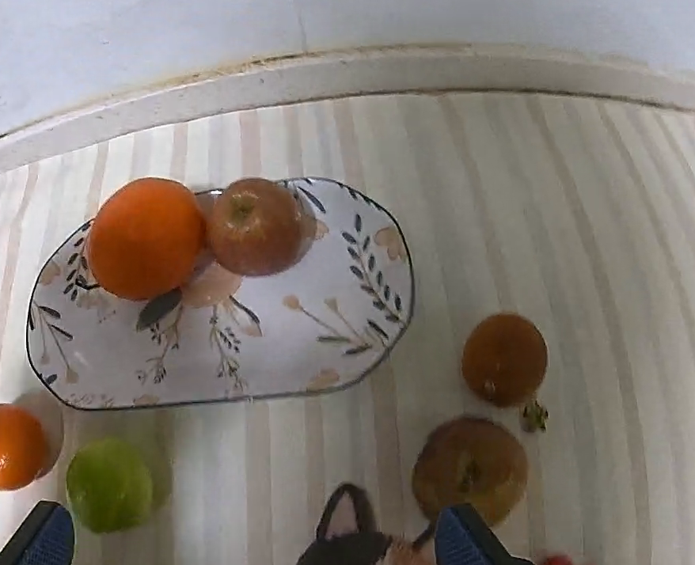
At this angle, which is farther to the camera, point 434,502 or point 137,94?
point 137,94

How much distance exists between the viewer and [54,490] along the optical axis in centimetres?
27.3

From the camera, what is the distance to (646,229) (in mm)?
359

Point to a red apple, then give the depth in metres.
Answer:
(256,225), 0.287 metres

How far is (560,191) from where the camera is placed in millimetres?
373

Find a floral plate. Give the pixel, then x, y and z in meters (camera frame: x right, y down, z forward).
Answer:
(336,319), at (-0.007, 0.024, 0.318)

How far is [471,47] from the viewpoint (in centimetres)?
39.5

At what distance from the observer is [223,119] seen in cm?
41.6

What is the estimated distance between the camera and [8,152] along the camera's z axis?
1.275ft

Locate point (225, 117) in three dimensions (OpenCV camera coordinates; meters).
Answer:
(-0.103, -0.153, 0.417)

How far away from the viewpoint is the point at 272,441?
0.290 meters

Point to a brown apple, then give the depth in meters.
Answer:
[472, 475], 0.230 meters

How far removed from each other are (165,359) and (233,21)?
271 mm

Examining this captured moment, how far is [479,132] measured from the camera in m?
0.401

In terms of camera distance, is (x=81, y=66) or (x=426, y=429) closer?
(x=426, y=429)

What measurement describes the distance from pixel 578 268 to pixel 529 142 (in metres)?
0.122

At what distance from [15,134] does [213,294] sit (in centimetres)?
28.0

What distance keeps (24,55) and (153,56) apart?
0.367 feet

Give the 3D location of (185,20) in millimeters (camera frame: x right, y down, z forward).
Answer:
(-115, -216, 336)
